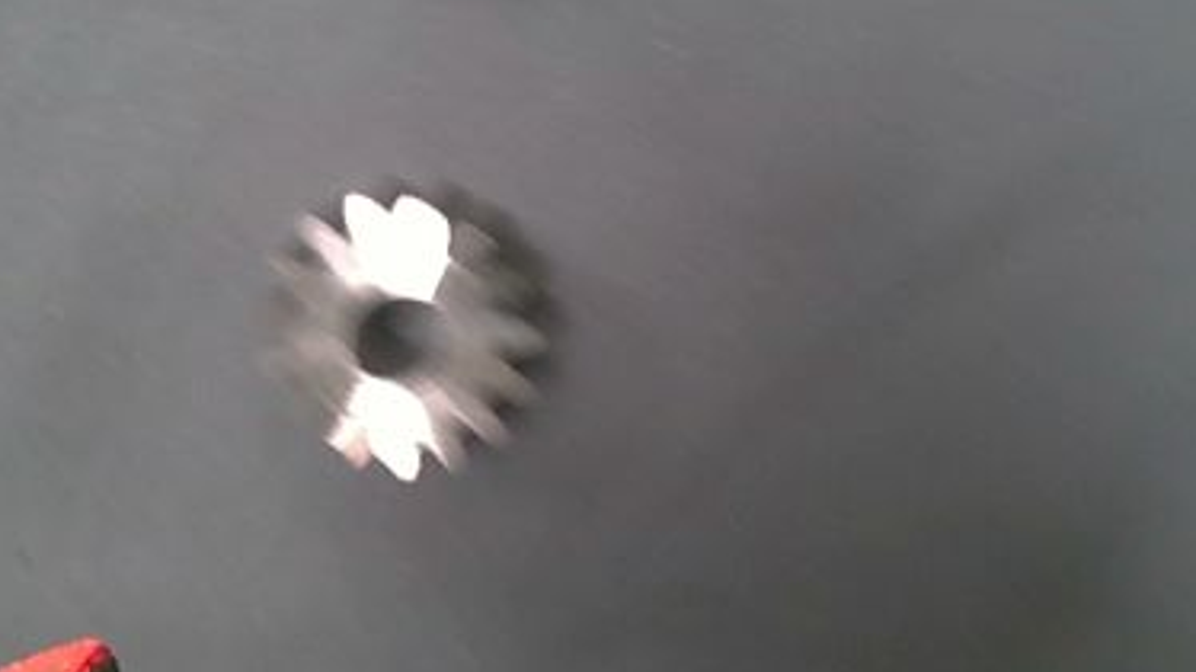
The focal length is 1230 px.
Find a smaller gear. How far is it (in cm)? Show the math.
Position in the image: (414, 337)
Opposite edges: (281, 342), (539, 325)
Span in pixels = sqrt((539 - 281)^2 + (342 - 325)^2) = 259 px
True span: about 4.0 cm
Distance from the camera = focal length * true span / span in pixels = 1230 * 4.0 / 259 = 19.0 cm
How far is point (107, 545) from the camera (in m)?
0.213
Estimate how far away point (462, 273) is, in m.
0.180
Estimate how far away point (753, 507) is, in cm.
20.8
